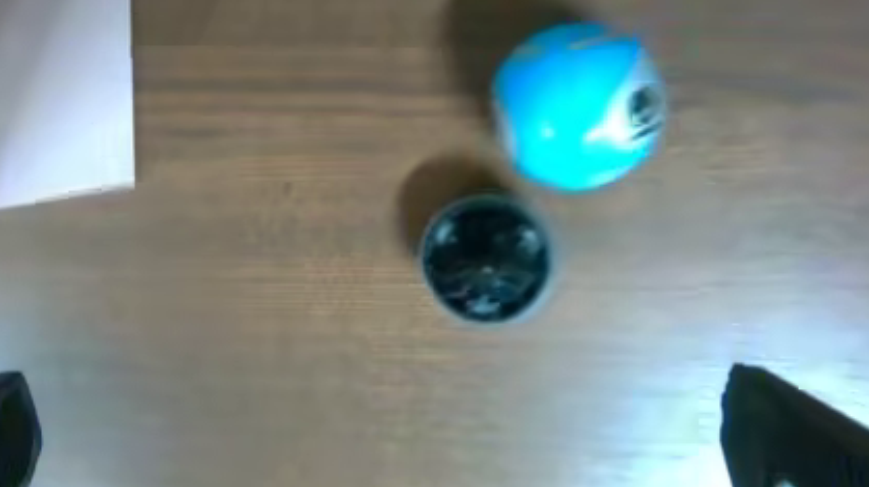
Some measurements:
Edge to edge, the dark ball at (486, 258) spans 2.0 inches.
Relative to the camera, the blue ball at (579, 104) sits at a depth of 8.8 inches.
The photo places the dark ball at (486, 258) at a depth of 10.2 inches.
As the crow flies, the blue ball at (579, 104) to the dark ball at (486, 258) is 2.8 inches.
